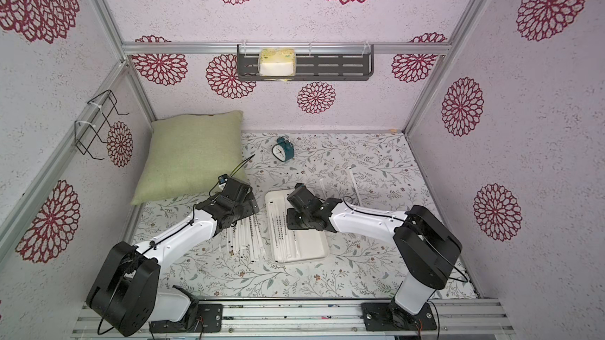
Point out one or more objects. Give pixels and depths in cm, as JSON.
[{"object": "teal alarm clock", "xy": [283, 149], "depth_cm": 108.1}, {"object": "yellow sponge block", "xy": [277, 63], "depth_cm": 92.2}, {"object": "aluminium base rail", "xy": [458, 317], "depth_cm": 77.2}]
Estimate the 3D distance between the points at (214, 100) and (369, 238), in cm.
83.7
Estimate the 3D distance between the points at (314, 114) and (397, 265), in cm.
70.2
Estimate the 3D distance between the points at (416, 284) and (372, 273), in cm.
30.5
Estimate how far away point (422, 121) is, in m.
1.189
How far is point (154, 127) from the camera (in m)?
1.184
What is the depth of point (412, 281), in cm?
56.1
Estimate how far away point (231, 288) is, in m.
0.810
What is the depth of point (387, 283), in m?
0.823
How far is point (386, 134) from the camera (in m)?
1.238
